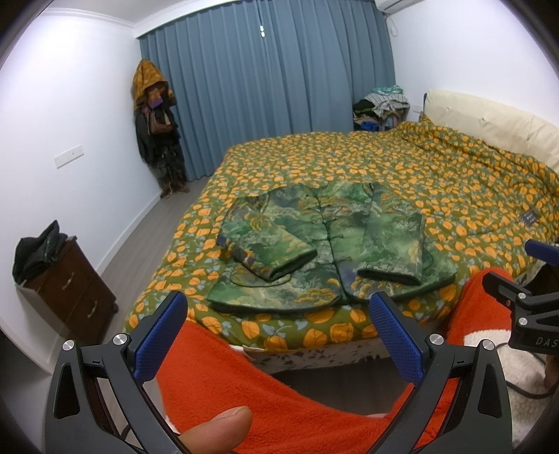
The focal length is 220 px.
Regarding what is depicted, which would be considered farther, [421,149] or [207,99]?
[207,99]

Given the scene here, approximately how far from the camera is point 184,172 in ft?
8.403

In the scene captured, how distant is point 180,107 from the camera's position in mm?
2029

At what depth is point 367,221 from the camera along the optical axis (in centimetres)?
53.8

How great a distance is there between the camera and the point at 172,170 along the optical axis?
2.353 meters

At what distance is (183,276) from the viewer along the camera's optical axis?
55.7cm

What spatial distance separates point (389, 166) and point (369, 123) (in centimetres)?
157.8

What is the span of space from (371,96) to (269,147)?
5.354ft

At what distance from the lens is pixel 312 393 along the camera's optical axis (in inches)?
25.48

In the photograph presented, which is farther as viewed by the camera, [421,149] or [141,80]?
[141,80]

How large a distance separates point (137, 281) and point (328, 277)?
147.6cm

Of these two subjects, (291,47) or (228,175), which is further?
(291,47)

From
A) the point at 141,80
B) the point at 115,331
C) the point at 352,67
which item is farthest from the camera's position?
the point at 352,67

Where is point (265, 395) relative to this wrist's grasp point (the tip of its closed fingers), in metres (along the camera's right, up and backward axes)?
(-0.017, -0.198, -0.112)

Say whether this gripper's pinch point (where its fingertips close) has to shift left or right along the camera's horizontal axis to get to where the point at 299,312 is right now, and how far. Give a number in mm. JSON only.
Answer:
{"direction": "right", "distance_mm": 42}

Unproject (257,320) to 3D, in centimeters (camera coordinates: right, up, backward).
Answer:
(-4.1, -17.7, -40.3)

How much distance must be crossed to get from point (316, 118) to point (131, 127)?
6.972 ft

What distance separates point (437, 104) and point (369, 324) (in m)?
1.968

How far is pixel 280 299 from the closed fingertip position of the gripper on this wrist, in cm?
30.1

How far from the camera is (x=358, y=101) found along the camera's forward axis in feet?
7.143

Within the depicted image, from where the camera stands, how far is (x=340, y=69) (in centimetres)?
185.6

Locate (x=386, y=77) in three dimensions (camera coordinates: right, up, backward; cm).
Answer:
(137.1, 196.1, -193.2)

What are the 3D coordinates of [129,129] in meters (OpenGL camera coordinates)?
(-1.605, 1.113, -1.711)

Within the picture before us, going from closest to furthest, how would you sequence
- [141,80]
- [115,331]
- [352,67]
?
[115,331] → [141,80] → [352,67]

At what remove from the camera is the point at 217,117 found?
7.150 feet

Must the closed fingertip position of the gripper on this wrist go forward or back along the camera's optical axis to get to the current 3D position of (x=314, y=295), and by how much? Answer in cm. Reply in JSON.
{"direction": "forward", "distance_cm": 27.0}

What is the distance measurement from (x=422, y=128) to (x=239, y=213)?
1495 millimetres
